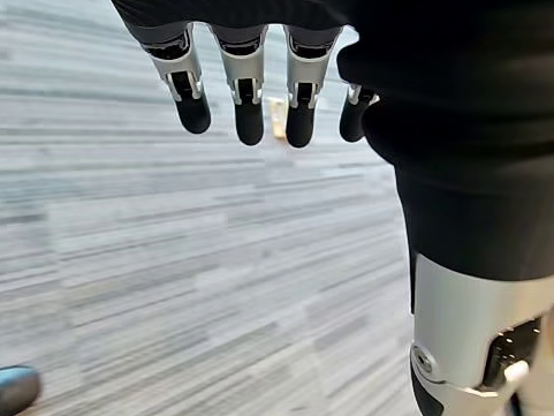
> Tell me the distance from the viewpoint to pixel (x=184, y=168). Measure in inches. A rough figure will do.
Looks like 27 inches.
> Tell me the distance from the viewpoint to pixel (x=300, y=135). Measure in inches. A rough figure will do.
Looks like 7 inches.
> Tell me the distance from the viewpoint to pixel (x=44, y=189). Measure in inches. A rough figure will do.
Looks like 21 inches.
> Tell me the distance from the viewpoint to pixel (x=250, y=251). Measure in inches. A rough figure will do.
Looks like 30 inches.
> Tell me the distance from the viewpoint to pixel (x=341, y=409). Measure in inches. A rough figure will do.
Looks like 32 inches.
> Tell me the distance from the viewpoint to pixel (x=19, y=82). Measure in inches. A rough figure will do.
Looks like 22 inches.
